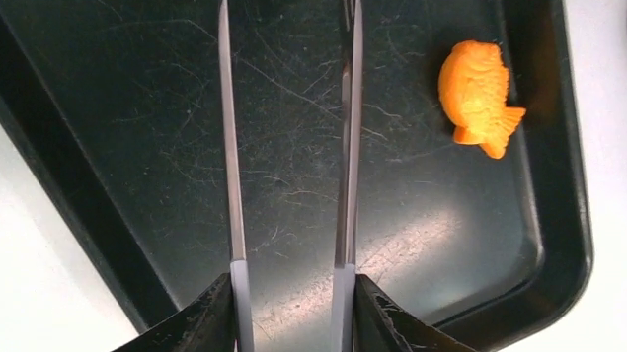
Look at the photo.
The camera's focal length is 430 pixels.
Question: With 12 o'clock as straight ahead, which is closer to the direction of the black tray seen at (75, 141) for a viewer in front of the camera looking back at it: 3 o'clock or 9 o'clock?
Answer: 3 o'clock.

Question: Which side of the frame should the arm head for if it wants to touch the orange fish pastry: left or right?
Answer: Right.

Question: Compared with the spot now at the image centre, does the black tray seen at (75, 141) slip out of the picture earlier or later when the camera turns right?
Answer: Earlier.

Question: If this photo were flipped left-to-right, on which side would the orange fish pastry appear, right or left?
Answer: Left.

